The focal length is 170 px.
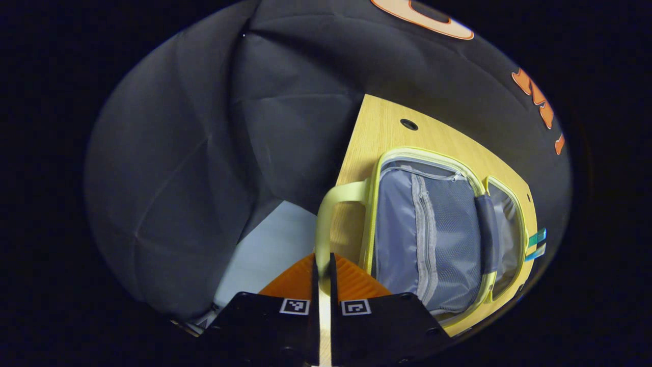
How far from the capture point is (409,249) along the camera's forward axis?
16.3 centimetres

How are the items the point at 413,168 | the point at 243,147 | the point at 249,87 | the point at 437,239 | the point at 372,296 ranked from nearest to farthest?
the point at 372,296, the point at 437,239, the point at 413,168, the point at 249,87, the point at 243,147

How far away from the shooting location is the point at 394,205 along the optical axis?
0.660ft

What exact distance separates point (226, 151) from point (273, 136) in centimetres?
16.1

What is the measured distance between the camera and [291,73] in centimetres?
34.5

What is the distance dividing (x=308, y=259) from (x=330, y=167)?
53.4 centimetres

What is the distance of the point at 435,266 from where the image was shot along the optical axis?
0.146m

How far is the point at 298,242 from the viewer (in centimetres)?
74.9

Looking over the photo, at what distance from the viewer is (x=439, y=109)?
38.5 centimetres

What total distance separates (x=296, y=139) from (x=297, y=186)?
238 millimetres

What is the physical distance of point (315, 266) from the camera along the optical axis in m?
0.112

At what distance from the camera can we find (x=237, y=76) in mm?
294

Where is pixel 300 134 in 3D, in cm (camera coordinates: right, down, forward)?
(-8.2, -19.4, 50.8)

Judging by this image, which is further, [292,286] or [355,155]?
[355,155]

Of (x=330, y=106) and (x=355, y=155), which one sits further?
(x=330, y=106)

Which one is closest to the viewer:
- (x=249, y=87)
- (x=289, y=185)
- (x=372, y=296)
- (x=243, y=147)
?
(x=372, y=296)

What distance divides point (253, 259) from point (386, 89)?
1.005 metres

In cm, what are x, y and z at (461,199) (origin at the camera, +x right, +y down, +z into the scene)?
(23.9, 2.6, 21.1)

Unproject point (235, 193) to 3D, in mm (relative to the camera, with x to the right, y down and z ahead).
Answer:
(-329, 30, 530)

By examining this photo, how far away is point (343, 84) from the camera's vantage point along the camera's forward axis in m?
0.408

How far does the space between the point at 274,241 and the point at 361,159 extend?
68.6 cm

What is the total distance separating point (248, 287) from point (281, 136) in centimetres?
83.9

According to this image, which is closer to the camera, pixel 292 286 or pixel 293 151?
pixel 292 286
